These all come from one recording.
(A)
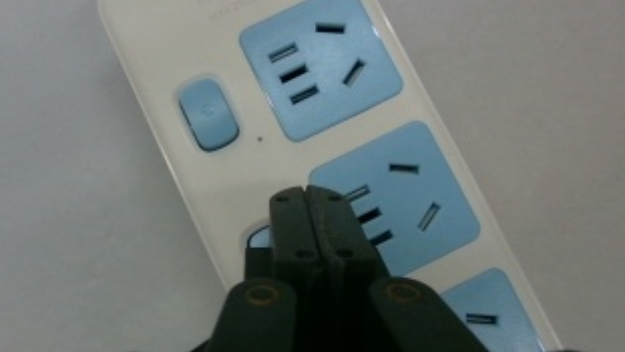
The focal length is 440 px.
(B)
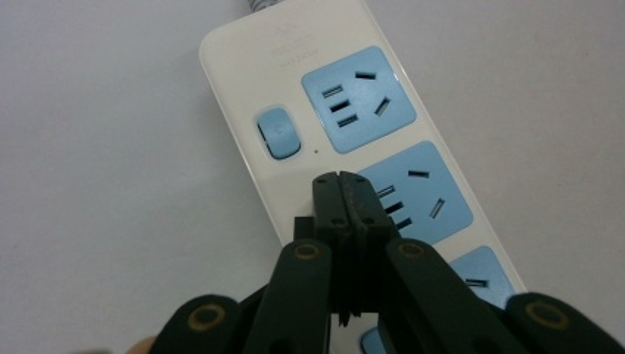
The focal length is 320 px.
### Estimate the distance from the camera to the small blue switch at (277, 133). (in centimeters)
About 11.6 cm.

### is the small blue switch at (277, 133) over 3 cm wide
No.

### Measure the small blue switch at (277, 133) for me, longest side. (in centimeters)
About 1.8 cm.

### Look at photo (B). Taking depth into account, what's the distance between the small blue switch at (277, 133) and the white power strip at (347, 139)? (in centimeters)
About 2.5 cm.

